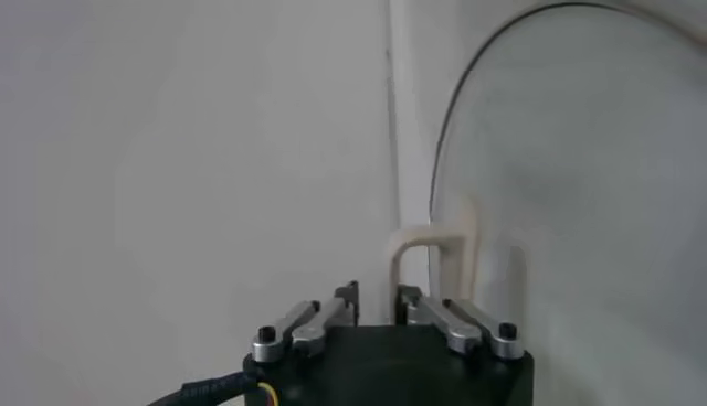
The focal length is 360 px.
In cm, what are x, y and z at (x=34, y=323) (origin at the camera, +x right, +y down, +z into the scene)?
(-43.8, 15.9, 48.8)

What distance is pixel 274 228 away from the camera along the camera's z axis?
49.4 cm

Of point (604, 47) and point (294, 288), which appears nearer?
point (604, 47)

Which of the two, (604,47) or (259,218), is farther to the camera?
(259,218)

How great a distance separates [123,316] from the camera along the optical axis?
1.645 ft

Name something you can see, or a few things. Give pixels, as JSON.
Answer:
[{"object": "handle", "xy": [425, 236]}]

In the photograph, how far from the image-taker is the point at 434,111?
0.32 metres

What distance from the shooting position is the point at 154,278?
49.1cm

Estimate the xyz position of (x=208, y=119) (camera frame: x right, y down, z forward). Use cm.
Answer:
(-18.2, -10.6, 44.2)

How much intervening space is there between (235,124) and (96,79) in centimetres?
15.9

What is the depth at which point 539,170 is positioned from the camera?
0.571 ft

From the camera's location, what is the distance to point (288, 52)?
433 mm

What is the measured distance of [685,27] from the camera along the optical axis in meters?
0.10

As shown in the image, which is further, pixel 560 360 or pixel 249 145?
pixel 249 145

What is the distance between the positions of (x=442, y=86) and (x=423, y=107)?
55 mm

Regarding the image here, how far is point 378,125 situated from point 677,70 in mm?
378

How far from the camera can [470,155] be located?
25.0cm

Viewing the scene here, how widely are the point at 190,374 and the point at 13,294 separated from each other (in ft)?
0.83
